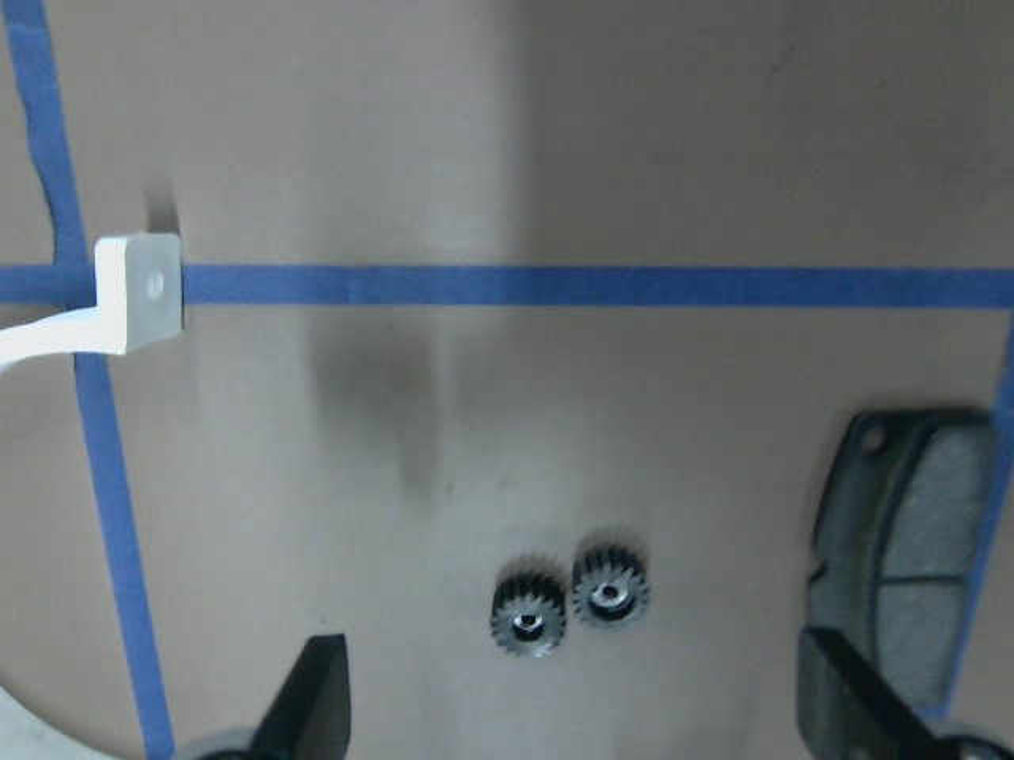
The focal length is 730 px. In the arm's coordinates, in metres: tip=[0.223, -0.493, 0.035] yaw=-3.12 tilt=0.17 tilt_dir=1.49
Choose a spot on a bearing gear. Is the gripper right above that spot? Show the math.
Bearing gear: at (526, 621)
Going straight down, the gripper lands at: (558, 536)
Error right in the image ≈ -0.010 m
Error up in the image ≈ -0.026 m
Image right, in the arm's axes = (cos(yaw), sin(yaw)) = (cos(-3.12), sin(-3.12)) = (-1.000, -0.022)
Image up, in the arm's axes = (-sin(yaw), cos(yaw)) = (0.022, -1.000)
Move = error right · image right + error up · image up = -0.010 · (-1.000, -0.022) + (-0.026) · (0.022, -1.000) = (0.009, 0.026) m
Goal = tip + move = (0.223, -0.493) + (0.009, 0.026) = (0.232, -0.467) m
Length of the move = √(0.009² + 0.026²) = 0.028 m
Lined up (within 0.02 m)? 0.028 ≥ 0.02, so no
